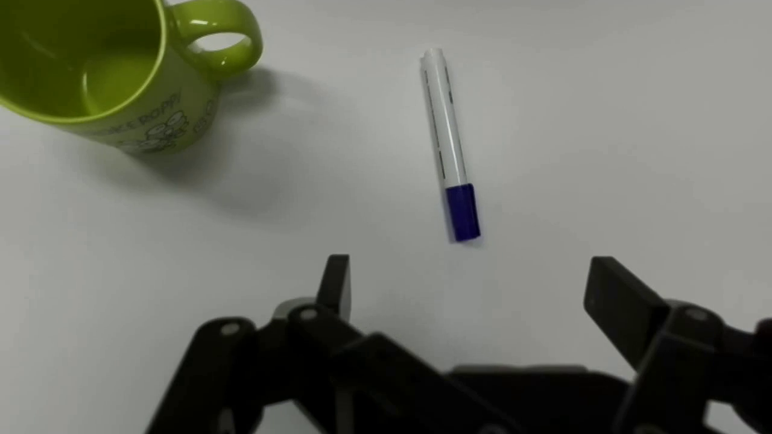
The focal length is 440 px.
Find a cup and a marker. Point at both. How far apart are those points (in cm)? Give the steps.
Cup: pixel (111, 76), depth: about 27.4 cm
Marker: pixel (459, 190), depth: about 29.4 cm
Offset in the image plane: about 22.9 cm
Depth offset = 29.4 - 27.4 = 2.0 cm
Straight-line distance = sqrt(offset in the image plane^2 + depth offset^2) = sqrt(22.9^2 + 2.0^2) = 23.0 cm
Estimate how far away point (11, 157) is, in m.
0.270
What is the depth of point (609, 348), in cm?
31.6
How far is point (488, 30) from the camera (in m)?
0.309
